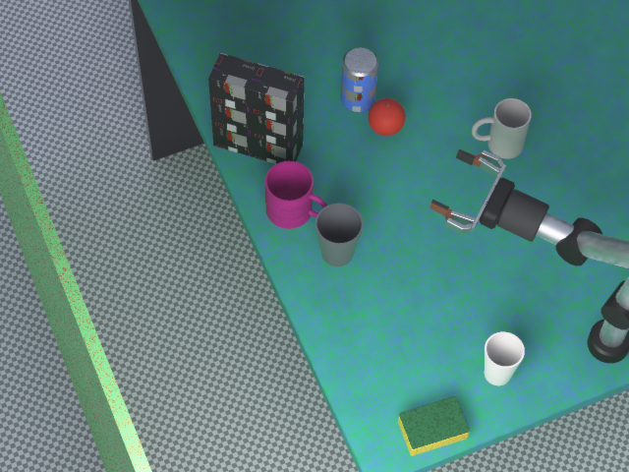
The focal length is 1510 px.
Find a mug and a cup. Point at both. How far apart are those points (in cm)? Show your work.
Mug: at (290, 195), depth ≈ 275.9 cm
Cup: at (338, 233), depth ≈ 270.3 cm
Offset in the image plane ≈ 11.2 cm
Depth offset = 275.9 − 270.3 = 5.6 cm
Straight-line distance = √(offset in the image plane² + depth offset²) = √(11.2² + 5.6²) = 12.5 cm
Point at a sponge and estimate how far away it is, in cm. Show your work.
Pixel: (433, 426)
Opposite edges: (403, 435), (463, 416)
Size in the image = √((463 − 403)² + (435 − 416)²) = 63 px
True size ≈ 10.6 cm
Depth = focal length × true size ÷ size in the image = 1510 × 10.6 ÷ 63 = 254.1 cm
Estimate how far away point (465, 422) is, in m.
2.508
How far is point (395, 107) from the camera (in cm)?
278.8
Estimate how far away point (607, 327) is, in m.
2.539
